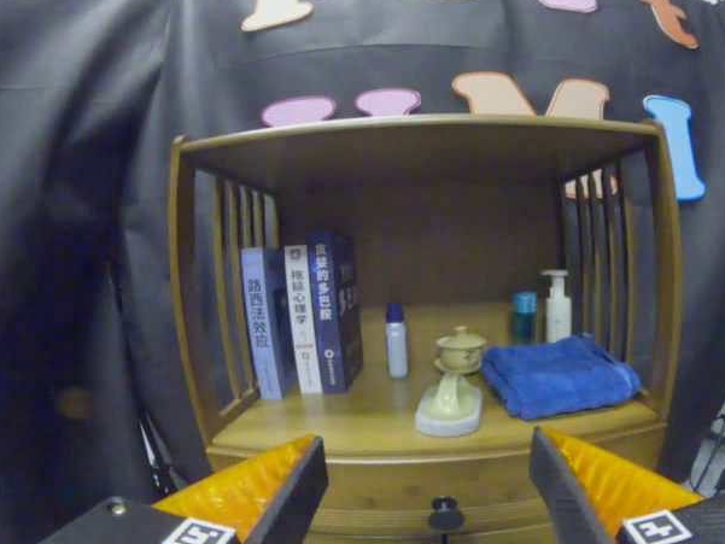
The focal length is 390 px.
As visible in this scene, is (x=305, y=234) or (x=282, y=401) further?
(x=305, y=234)

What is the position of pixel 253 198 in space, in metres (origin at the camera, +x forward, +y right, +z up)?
(0.656, -0.190, 0.145)

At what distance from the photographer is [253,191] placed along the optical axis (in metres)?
0.656

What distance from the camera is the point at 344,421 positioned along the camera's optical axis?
47.4 cm

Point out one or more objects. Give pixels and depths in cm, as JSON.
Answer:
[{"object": "drawer", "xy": [430, 487], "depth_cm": 36.1}, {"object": "worktop", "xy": [361, 419], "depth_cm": 48.1}]

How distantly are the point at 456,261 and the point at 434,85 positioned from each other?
0.448m

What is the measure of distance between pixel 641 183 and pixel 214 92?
1.001 meters

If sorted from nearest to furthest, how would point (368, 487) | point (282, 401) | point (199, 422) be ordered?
point (368, 487) → point (199, 422) → point (282, 401)

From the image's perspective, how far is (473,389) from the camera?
47.8cm

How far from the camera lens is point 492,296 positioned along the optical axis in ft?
2.349

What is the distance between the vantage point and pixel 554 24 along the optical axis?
725 mm

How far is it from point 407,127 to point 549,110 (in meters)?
0.552

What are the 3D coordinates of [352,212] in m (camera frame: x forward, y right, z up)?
(0.747, -0.020, 0.129)

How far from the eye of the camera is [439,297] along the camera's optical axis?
2.391 feet

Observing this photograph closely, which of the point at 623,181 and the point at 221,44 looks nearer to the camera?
the point at 623,181

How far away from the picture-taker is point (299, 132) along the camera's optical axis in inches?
16.09

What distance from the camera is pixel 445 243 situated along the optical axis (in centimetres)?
72.6

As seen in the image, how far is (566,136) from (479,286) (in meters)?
0.388
